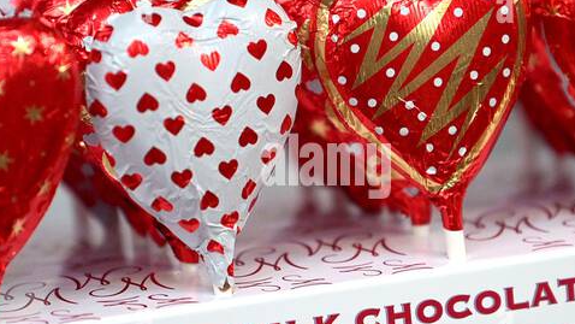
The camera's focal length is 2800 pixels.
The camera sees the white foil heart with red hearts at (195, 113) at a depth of 49.7 centimeters.
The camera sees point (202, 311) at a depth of 50.5 centimeters.
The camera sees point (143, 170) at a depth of 50.4 centimeters.
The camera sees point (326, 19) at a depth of 50.8 centimeters.
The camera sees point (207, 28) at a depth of 49.5 centimeters.
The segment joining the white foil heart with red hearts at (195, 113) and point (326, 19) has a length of 3.1 centimeters.
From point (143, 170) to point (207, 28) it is 2.9 centimeters.
